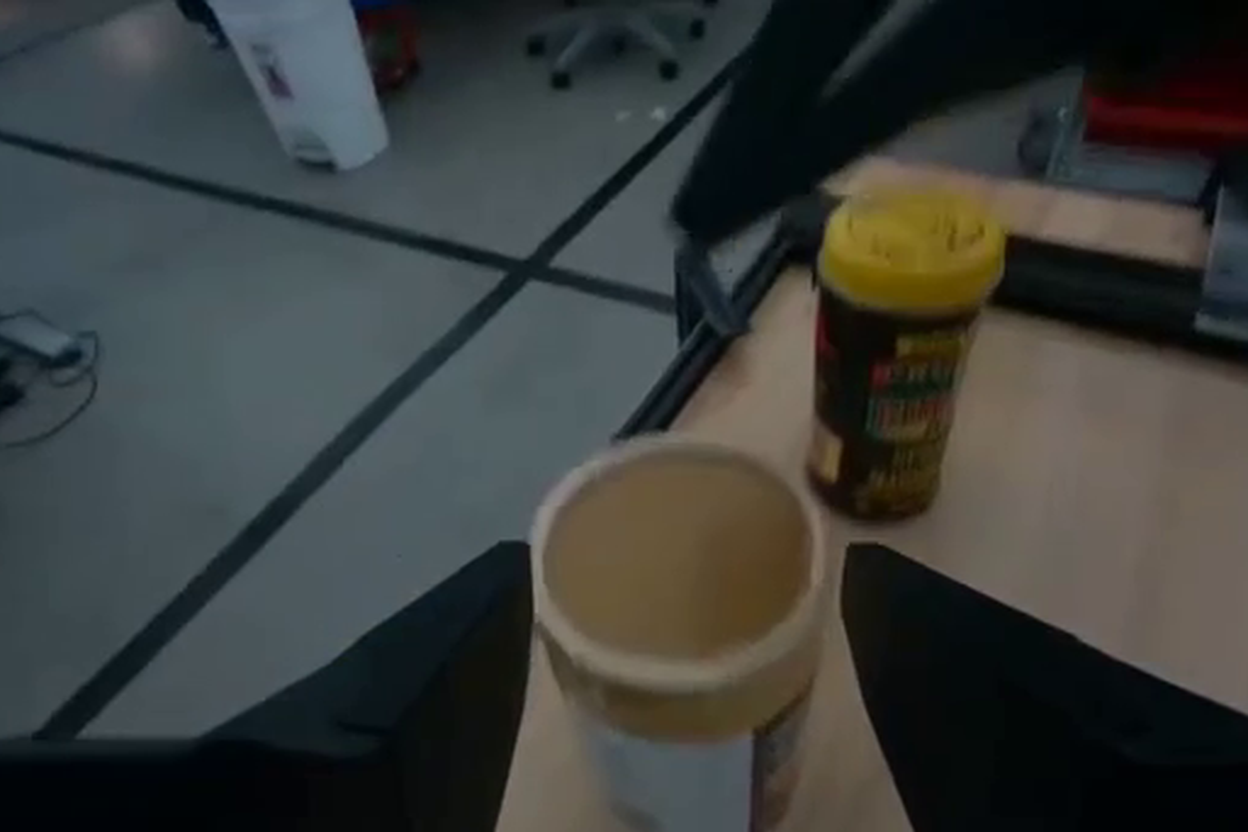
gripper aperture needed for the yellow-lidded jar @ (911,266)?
Roughly 4.3 cm.
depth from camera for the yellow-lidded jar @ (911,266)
I'd estimate 21.2 cm.
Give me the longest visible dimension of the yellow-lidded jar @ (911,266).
My estimate is 11.2 cm.
